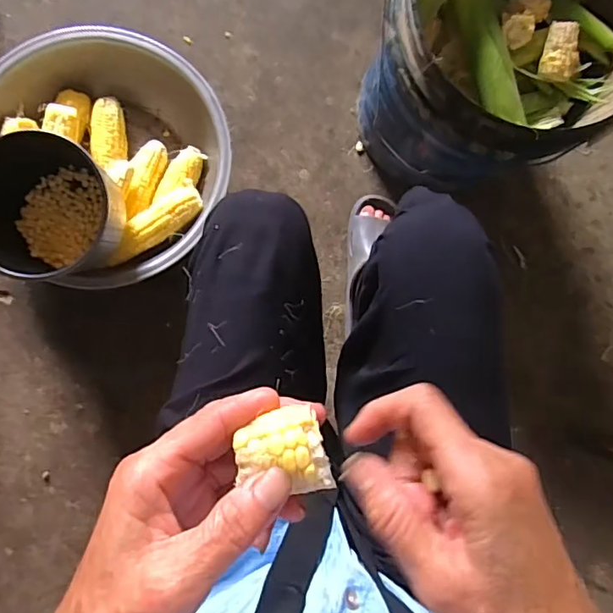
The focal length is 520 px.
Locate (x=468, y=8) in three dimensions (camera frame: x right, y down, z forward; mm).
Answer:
(192, -356, 596)

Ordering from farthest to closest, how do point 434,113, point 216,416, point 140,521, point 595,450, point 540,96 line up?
1. point 595,450
2. point 540,96
3. point 434,113
4. point 216,416
5. point 140,521

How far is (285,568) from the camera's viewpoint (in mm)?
398

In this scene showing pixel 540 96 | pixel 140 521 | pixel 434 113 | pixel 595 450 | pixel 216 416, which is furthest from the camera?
pixel 595 450

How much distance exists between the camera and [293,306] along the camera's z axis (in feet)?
1.581

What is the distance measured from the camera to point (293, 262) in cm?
48.0

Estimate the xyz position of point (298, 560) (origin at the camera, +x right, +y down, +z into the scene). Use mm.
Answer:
(-6, 190, 410)

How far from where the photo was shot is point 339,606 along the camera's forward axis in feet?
1.229

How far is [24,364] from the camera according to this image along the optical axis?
0.798 meters

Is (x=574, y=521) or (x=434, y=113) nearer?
(x=434, y=113)

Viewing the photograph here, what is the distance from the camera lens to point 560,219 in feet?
2.925

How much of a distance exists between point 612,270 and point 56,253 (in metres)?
0.879

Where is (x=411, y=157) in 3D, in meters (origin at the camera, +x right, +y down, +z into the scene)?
(0.141, -0.203, 0.692)

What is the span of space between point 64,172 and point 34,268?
139mm

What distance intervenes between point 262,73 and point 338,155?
184 millimetres

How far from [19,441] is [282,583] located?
0.577 meters

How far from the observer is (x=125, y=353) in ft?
2.640

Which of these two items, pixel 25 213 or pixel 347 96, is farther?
pixel 347 96

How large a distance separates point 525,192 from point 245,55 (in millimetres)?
513

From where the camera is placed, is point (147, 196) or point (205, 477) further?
point (147, 196)

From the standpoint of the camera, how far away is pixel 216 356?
1.466 ft

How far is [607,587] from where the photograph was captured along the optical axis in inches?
36.35

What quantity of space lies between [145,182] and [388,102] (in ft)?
1.212
